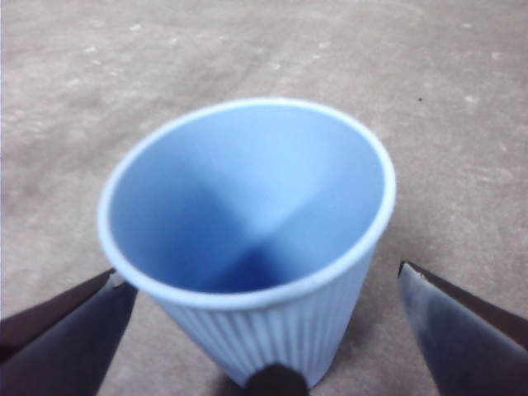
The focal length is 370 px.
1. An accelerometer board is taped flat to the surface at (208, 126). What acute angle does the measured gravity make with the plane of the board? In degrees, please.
Approx. 17°
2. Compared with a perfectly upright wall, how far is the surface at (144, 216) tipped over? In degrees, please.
Approx. 12°
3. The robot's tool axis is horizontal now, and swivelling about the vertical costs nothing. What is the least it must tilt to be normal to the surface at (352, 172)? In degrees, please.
Approx. 12°
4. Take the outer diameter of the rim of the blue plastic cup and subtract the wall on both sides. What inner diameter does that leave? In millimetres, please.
Approx. 76 mm
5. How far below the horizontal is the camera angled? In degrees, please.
Approx. 45°
